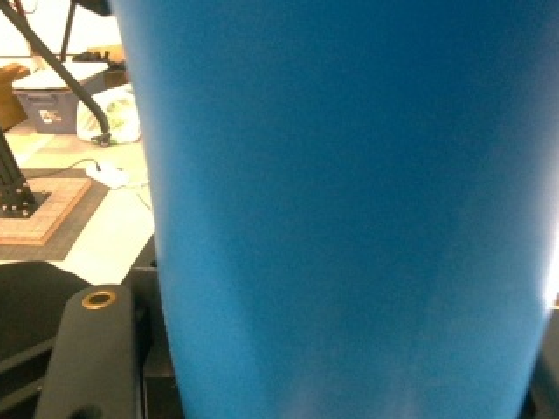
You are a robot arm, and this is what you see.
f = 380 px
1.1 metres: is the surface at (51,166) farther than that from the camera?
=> Yes.
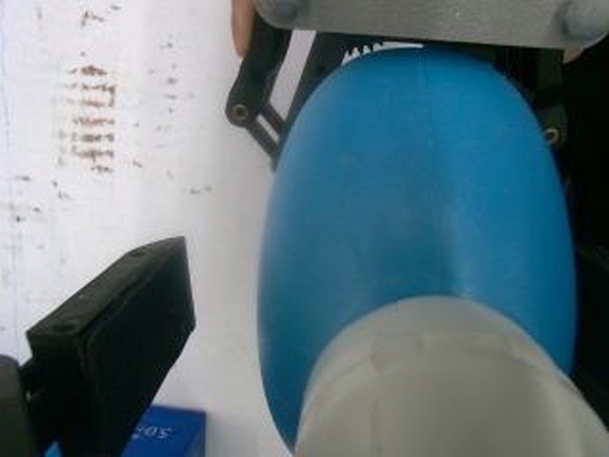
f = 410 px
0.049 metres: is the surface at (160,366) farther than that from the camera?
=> Yes.
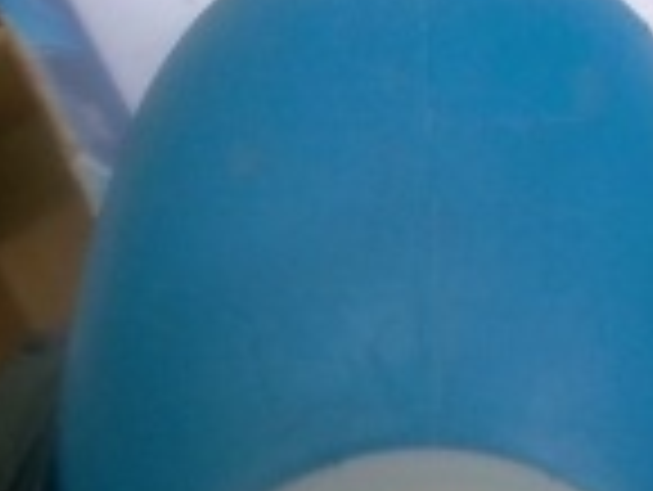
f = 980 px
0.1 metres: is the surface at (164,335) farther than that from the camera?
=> No.
